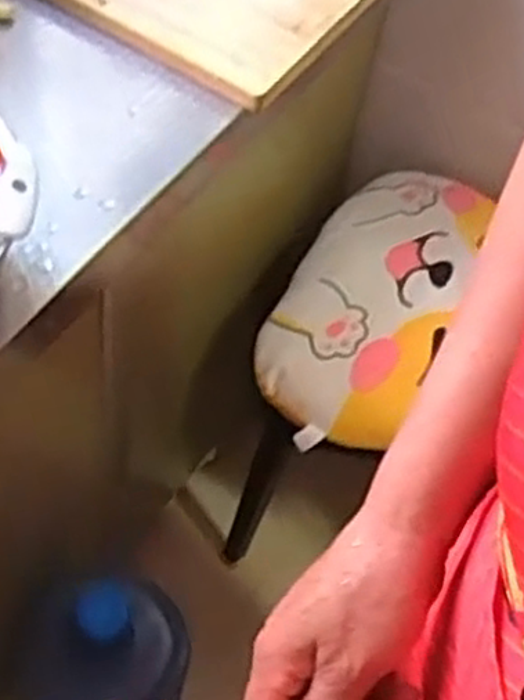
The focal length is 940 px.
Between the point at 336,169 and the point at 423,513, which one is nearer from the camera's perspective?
the point at 423,513

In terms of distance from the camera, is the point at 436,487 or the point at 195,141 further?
the point at 195,141

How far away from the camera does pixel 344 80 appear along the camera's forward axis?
1.03 m

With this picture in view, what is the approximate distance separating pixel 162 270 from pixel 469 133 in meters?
0.38

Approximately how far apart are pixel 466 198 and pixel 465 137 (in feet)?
0.35

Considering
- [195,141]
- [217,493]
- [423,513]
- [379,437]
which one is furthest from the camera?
[217,493]

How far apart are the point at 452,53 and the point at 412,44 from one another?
0.174ft

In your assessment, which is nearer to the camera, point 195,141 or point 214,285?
point 195,141

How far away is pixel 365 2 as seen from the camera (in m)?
0.85

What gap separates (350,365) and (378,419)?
6.2 centimetres

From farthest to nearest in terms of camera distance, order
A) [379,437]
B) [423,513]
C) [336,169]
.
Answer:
[336,169] > [379,437] > [423,513]

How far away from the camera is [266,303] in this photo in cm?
125.1

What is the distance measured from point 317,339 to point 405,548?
587 millimetres

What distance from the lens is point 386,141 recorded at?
1.14 metres

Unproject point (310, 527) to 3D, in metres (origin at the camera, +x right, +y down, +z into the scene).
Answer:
(0.073, 0.274, 1.428)

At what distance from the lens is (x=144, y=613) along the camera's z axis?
3.481ft

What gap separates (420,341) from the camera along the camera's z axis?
38.25 inches

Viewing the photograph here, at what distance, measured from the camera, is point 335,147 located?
1121 millimetres

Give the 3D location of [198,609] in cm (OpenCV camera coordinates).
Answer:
(-9.3, 38.4, 134.7)

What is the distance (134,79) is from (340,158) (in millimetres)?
400

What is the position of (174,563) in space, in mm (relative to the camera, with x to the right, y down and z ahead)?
(-128, 316, 1352)

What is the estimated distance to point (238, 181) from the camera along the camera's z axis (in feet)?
3.37

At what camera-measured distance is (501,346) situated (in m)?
0.41
